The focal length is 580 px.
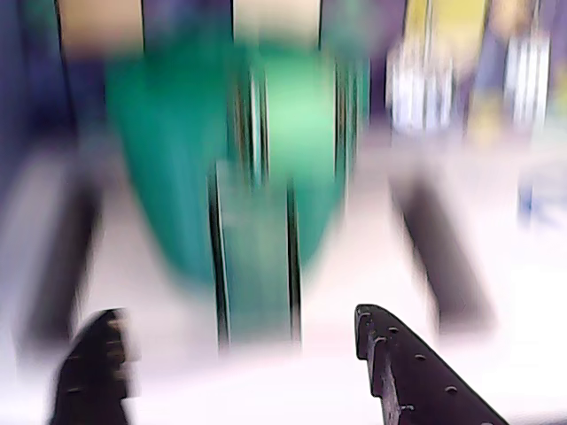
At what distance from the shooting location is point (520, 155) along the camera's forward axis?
0.432m

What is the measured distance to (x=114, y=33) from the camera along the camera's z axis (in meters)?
0.364

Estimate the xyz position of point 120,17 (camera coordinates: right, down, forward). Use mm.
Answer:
(-117, -122, 359)

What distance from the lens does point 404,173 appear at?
415 millimetres

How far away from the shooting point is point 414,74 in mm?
411

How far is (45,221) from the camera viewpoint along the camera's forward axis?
360mm

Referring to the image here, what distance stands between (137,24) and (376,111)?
0.180 meters

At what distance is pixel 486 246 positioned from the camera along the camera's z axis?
35.9 centimetres

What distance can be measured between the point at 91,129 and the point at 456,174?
261mm

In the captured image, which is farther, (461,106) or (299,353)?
(461,106)

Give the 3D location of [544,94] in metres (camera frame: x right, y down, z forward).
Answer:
(0.184, -0.088, 0.433)

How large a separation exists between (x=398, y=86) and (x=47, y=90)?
245mm

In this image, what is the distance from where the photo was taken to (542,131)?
18.10 inches

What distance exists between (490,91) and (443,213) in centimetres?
11.4

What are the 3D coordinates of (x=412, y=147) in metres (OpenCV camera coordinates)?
(0.082, -0.047, 0.437)

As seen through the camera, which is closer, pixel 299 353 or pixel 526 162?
pixel 299 353

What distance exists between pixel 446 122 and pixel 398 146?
4.2 cm

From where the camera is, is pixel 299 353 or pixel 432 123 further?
pixel 432 123

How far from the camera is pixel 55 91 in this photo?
0.384 m

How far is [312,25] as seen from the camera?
0.380 metres

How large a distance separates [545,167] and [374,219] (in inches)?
5.45
